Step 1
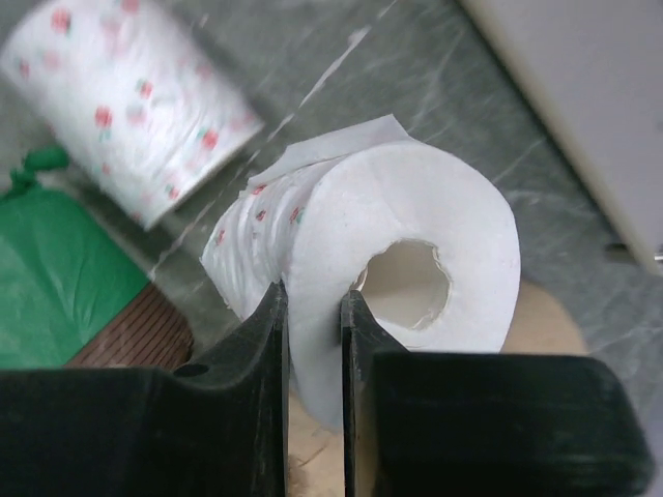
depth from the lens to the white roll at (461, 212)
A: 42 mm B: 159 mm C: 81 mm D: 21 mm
B
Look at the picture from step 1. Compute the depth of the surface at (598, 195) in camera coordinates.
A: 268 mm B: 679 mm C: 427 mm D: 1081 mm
C
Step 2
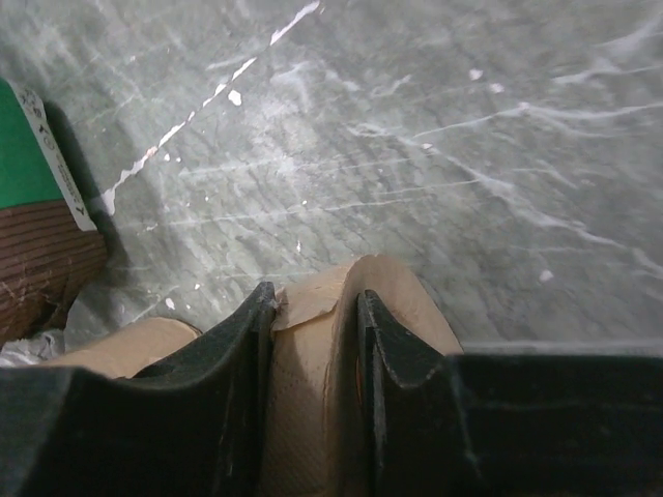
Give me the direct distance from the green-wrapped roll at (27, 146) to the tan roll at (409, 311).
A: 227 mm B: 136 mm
A
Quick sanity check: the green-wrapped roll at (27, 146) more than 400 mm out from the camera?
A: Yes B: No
B
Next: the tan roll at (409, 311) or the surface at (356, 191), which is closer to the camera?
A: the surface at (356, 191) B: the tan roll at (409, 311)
B
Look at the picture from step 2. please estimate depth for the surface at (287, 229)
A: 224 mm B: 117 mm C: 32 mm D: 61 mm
A
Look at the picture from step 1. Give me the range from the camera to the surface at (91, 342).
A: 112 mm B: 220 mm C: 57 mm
B
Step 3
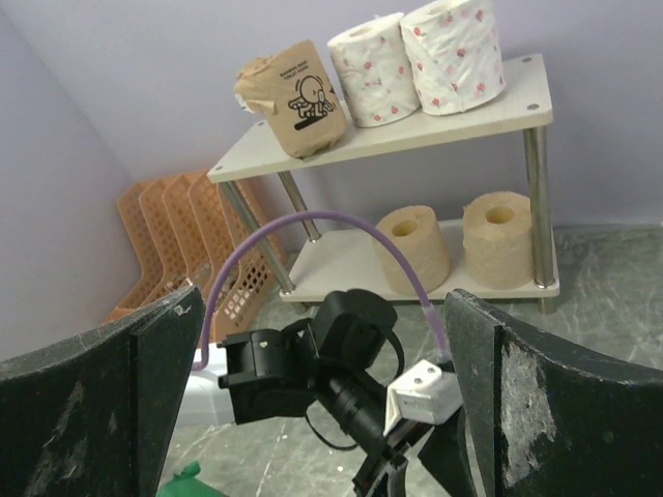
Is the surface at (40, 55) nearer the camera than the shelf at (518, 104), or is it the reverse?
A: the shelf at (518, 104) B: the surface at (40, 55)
A
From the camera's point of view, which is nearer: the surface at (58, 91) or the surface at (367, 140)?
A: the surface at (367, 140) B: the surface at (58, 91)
A
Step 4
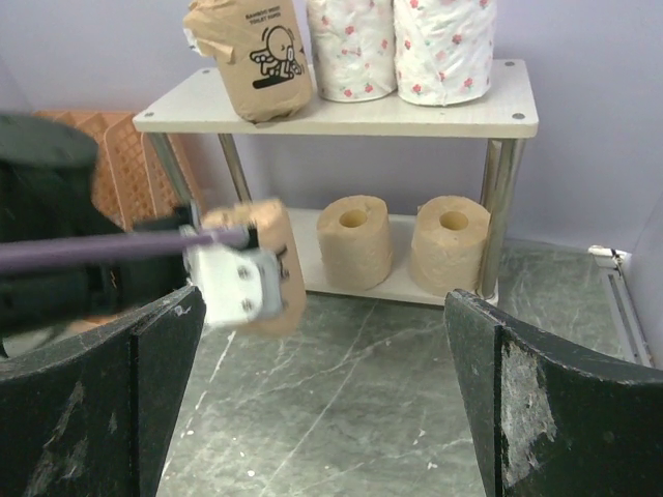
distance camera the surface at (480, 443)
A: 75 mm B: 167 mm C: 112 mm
C
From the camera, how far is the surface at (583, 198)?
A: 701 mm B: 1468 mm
A
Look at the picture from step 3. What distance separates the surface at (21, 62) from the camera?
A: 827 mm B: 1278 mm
A
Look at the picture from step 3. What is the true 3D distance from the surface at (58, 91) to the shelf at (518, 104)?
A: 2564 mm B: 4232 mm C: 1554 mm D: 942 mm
D
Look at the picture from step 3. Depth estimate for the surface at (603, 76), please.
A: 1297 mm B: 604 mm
B
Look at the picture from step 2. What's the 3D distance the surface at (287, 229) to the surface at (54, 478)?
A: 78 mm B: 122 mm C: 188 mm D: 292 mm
C
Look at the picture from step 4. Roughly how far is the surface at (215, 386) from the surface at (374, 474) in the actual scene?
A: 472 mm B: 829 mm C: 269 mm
C
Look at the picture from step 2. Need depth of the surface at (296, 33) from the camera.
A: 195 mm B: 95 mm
A
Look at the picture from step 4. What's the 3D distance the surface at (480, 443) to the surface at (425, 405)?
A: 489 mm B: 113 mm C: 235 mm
A
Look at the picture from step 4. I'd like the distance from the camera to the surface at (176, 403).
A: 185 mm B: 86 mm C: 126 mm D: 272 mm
C
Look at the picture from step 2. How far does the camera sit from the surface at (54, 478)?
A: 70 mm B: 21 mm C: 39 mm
C
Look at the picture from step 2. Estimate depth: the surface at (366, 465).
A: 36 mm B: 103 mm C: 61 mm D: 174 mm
B
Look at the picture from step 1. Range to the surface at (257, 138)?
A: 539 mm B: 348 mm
B
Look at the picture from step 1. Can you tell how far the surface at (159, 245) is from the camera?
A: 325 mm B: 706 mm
A
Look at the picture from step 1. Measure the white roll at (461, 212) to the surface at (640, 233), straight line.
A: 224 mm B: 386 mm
B
